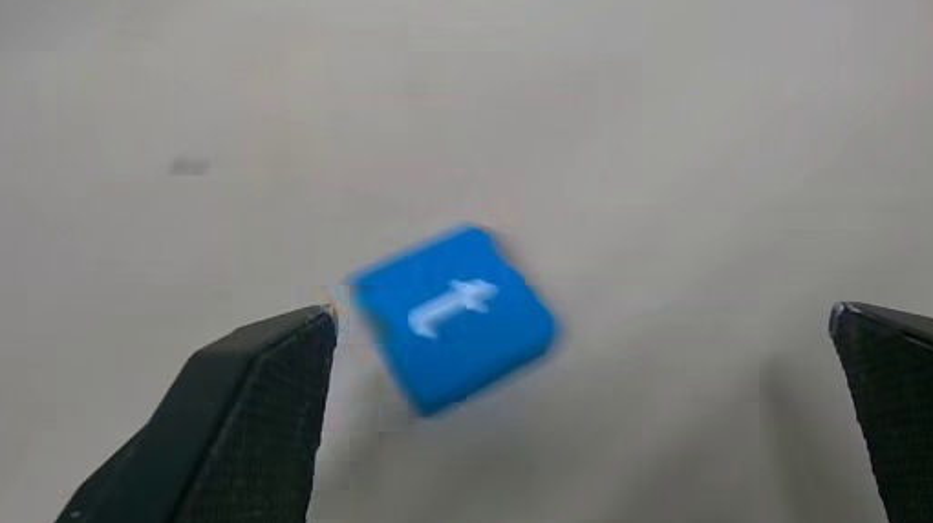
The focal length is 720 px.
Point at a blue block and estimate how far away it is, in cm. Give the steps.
Position in the image: (458, 320)
Edge pixels: (383, 352), (518, 275)
Apparent size = sqrt((518 - 383)^2 + (352 - 275)^2) = 155 px
Actual size ≈ 3.0 cm
Distance = focal length * actual size / apparent size = 720 * 3.0 / 155 = 13.9 cm
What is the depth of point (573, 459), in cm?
13.1
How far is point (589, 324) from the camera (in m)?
0.149
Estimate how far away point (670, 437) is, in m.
0.132
